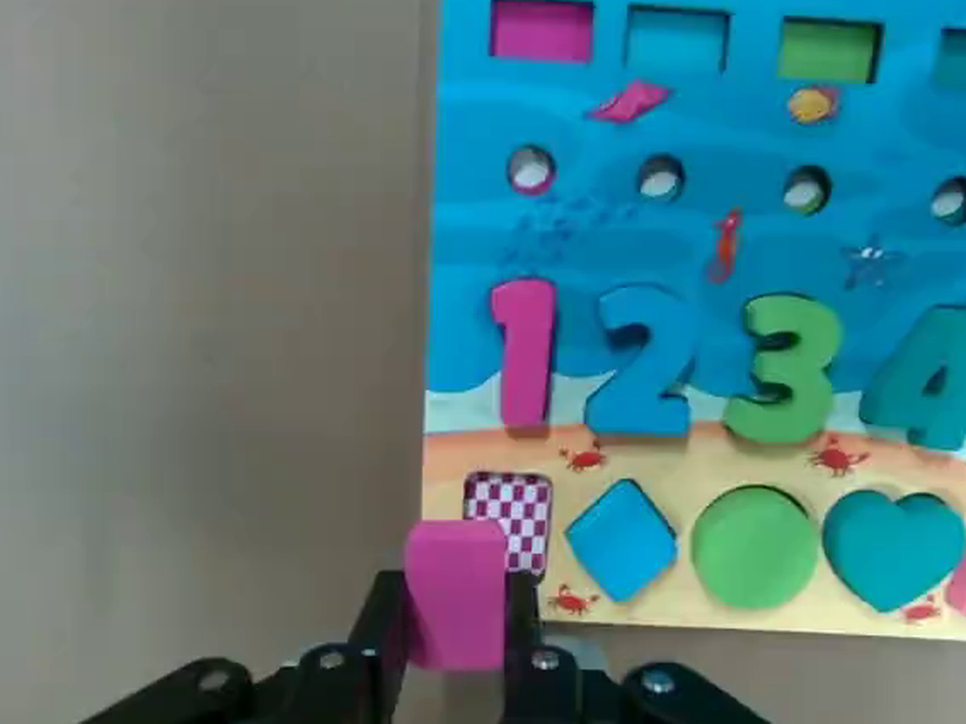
narrower than 6 cm, the green circle? Answer yes or no.
Answer:
Yes.
Which sits further from the lens, the teal heart or the pink block @ [454, 561]?
Answer:
teal heart
Check whether the width of the teal heart is under 2.3 cm. Answer yes or no.
Answer:
No.
